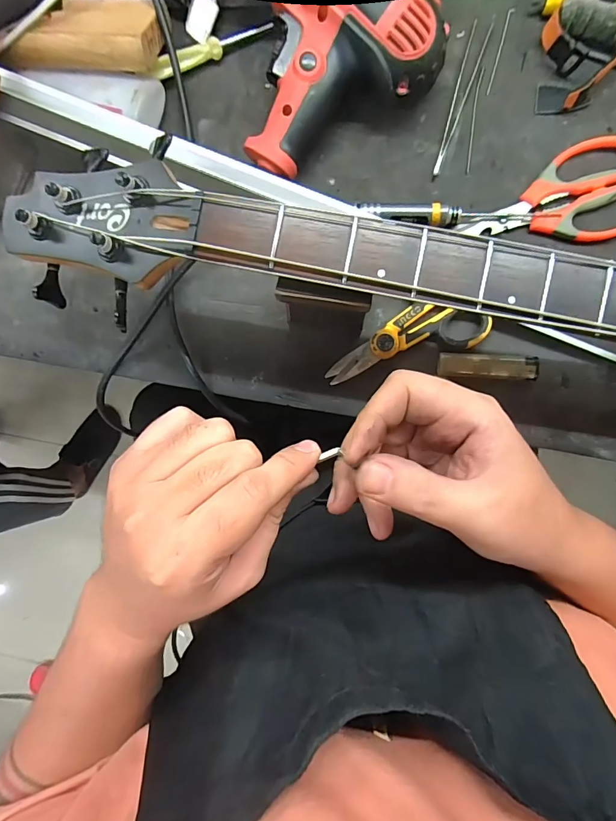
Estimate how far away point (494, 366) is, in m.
0.324
